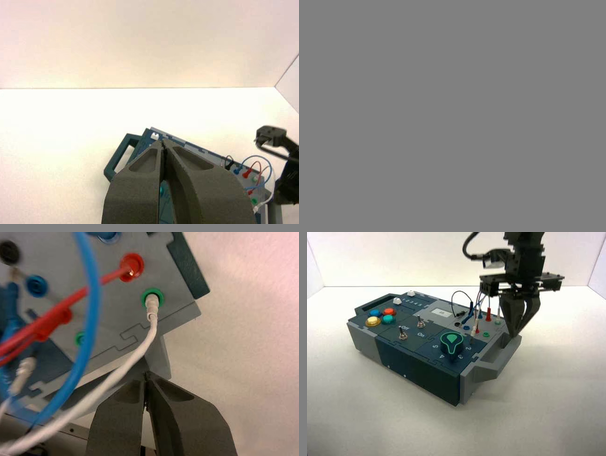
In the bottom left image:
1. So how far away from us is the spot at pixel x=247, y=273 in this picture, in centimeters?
19.6cm
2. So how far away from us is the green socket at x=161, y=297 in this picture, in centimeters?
11.7cm
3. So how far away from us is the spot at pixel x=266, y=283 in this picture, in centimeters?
20.1cm
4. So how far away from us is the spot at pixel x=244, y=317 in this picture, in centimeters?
22.0cm
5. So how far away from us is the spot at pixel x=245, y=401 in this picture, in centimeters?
28.5cm
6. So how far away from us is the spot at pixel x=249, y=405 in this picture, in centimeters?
28.8cm
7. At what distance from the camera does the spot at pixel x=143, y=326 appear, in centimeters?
12.9cm
